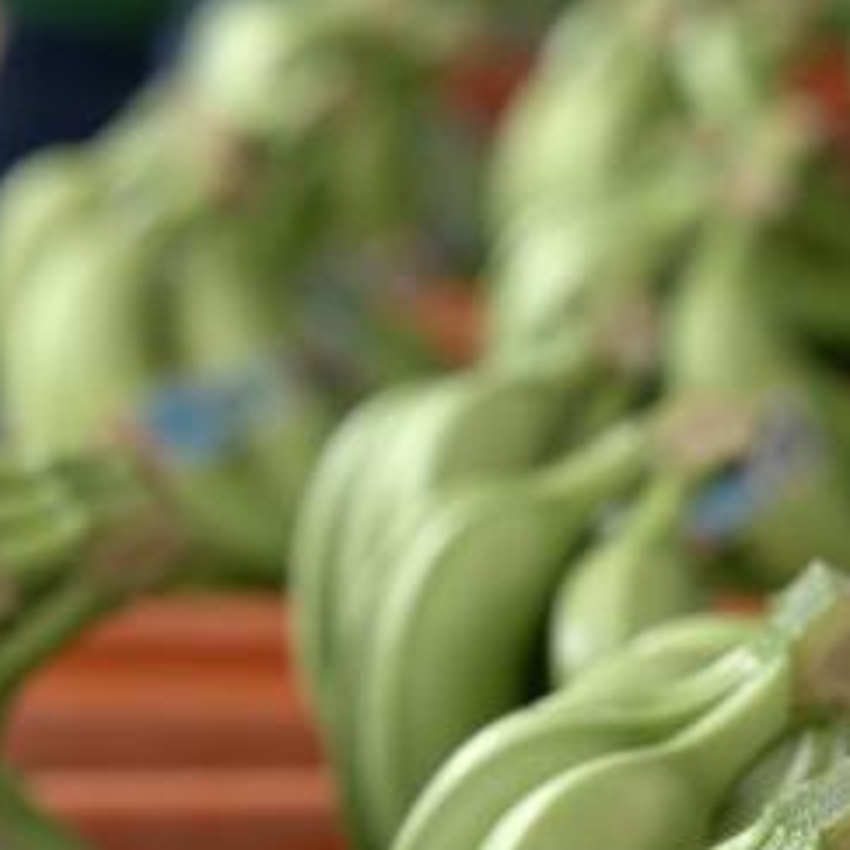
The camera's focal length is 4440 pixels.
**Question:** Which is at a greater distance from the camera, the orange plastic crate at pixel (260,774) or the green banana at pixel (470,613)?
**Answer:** the orange plastic crate

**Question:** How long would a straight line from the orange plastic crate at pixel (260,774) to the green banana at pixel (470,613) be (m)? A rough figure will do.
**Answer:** approximately 0.3 m

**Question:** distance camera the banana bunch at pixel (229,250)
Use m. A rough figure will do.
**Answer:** approximately 2.0 m

